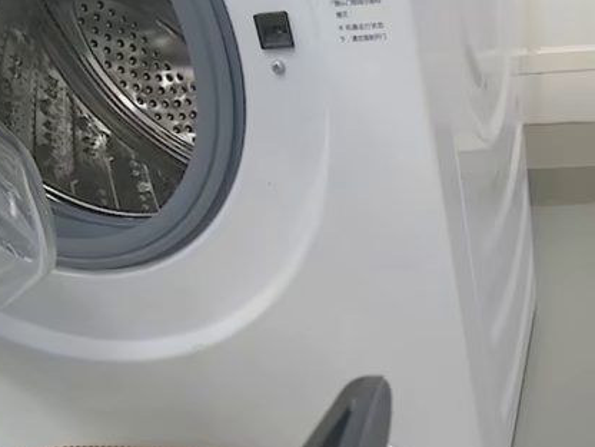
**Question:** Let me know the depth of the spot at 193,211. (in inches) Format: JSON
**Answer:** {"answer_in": 21.7}

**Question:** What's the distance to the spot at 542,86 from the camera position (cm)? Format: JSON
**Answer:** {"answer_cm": 123.8}

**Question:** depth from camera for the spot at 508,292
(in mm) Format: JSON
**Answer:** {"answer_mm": 670}

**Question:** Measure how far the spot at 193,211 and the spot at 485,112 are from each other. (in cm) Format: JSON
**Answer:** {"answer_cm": 24.5}

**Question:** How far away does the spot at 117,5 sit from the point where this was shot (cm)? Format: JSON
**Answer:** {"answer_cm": 83.4}

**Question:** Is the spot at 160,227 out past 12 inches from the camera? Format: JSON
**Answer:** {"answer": true}

